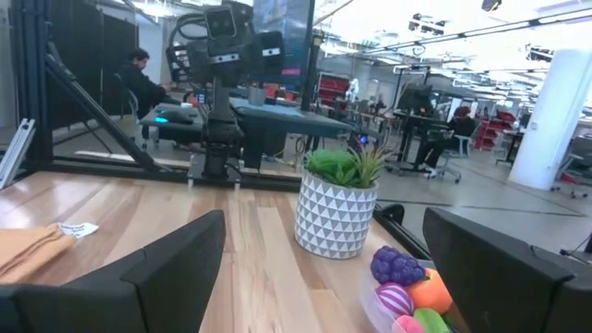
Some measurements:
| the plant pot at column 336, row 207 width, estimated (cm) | 12.2 |
